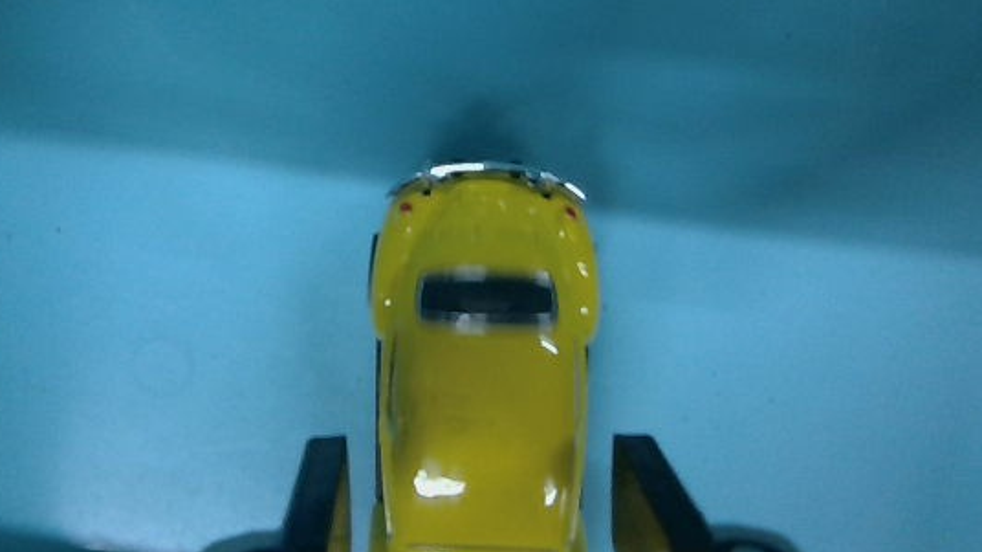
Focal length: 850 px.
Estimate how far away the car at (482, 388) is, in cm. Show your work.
Actual size ≈ 4.0 cm
Opposite edges: (375, 388), (586, 389)
Size in pixels = √((586 - 375)² + (389 - 388)²) = 211 px
Distance = focal length × actual size / size in pixels = 850 × 4.0 / 211 = 16.1 cm
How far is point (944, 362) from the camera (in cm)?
18.7
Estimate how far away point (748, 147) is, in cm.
18.5
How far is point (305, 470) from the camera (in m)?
0.14
